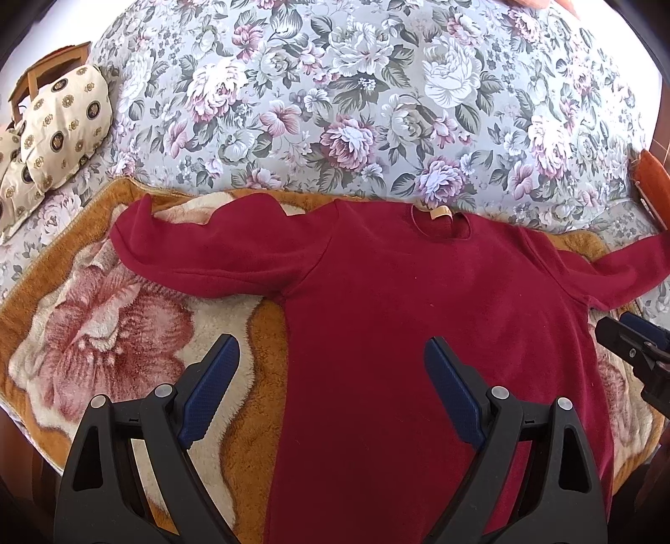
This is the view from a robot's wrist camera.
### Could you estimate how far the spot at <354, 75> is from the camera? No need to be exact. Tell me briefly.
Depth: 12 inches.

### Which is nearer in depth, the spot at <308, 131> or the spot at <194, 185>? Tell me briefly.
The spot at <308, 131>, it seems.

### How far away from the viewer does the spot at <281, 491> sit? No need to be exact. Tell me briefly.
The spot at <281, 491> sits about 5 inches away.

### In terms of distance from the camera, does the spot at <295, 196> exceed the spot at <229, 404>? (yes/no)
Yes

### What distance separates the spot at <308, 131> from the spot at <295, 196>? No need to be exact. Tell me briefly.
Estimated: 4 inches.

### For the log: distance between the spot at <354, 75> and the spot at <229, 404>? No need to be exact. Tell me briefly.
Just about 17 inches.

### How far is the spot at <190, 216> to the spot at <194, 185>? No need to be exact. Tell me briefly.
Best guess: 4 inches.

